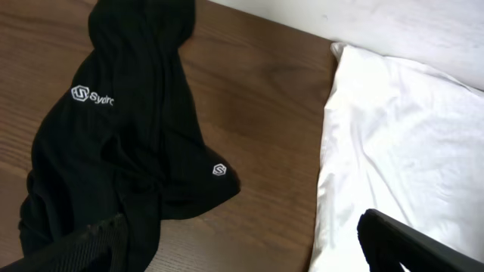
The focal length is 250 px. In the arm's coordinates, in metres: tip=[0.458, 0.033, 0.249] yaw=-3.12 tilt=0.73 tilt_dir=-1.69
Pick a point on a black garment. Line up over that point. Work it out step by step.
Black garment: pixel (123, 161)
Spot straight below the gripper: (217, 208)
Offset right in the picture ≈ -0.119 m
Offset up in the picture ≈ 0.055 m
Picture right, in the arm's axes = (cos(yaw), sin(yaw)) = (cos(-3.12), sin(-3.12)) = (-1.000, -0.022)
Picture up, in the arm's axes = (-sin(yaw), cos(yaw)) = (0.022, -1.000)
Move = offset right · picture right + offset up · picture up = -0.119 · (-1.000, -0.022) + 0.055 · (0.022, -1.000) = (0.120, -0.052) m
New position = tip + move = (0.458, 0.033) + (0.120, -0.052) = (0.578, -0.019) m
Length of the move = √(0.120² + (-0.052)²) = 0.131 m
Lined up to begin with (within 0.02 m)? 0.131 ≥ 0.02, so no
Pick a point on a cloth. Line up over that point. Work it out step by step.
Cloth: pixel (402, 143)
Spot straight below the gripper: (217, 208)
Offset right in the picture ≈ 0.293 m
Offset up in the picture ≈ 0.104 m
Picture right, in the arm's axes = (cos(yaw), sin(yaw)) = (cos(-3.12), sin(-3.12)) = (-1.000, -0.022)
Picture up, in the arm's axes = (-sin(yaw), cos(yaw)) = (0.022, -1.000)
Move = offset right · picture right + offset up · picture up = 0.293 · (-1.000, -0.022) + 0.104 · (0.022, -1.000) = (-0.291, -0.110) m
New position = tip + move = (0.458, 0.033) + (-0.291, -0.110) = (0.167, -0.077) m
Length of the move = √((-0.291)² + (-0.110)²) = 0.311 m
Lined up to begin with (within 0.02 m)? 0.311 ≥ 0.02, so no
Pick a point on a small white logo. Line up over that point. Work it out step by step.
Small white logo: pixel (81, 94)
Spot straight below the gripper: (217, 208)
Offset right in the picture ≈ -0.197 m
Offset up in the picture ≈ 0.151 m
Picture right, in the arm's axes = (cos(yaw), sin(yaw)) = (cos(-3.12), sin(-3.12)) = (-1.000, -0.022)
Picture up, in the arm's axes = (-sin(yaw), cos(yaw)) = (0.022, -1.000)
Move = offset right · picture right + offset up · picture up = -0.197 · (-1.000, -0.022) + 0.151 · (0.022, -1.000) = (0.200, -0.147) m
New position = tip + move = (0.458, 0.033) + (0.200, -0.147) = (0.658, -0.114) m
Length of the move = √(0.200² + (-0.147)²) = 0.248 m
Lined up to begin with (within 0.02 m)? 0.248 ≥ 0.02, so no
